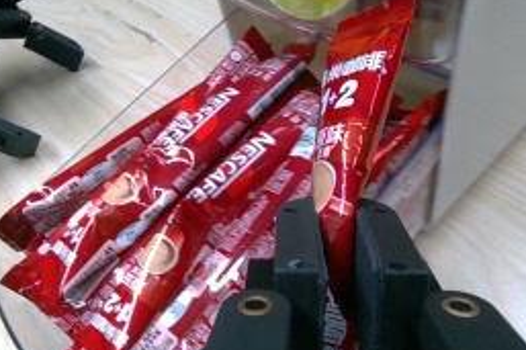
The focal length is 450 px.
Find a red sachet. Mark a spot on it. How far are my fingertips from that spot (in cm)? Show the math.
Where the fingertips would meet: at (323, 226), depth ≈ 11.2 cm
Red sachet: at (48, 205), depth ≈ 17.7 cm
Forward = object depth - fingertip depth = 17.7 - 11.2 = 6.5 cm
Right of the fingertips ≈ -10.4 cm
Down from the fingertips ≈ -0.4 cm
Distance = √(forward² + right² + down²) = √(6.5² + (-10.4)² + (-0.4)²) = 12.3 cm
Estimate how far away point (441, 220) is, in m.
0.223
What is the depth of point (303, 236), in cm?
8.4
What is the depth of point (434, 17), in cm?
12.8
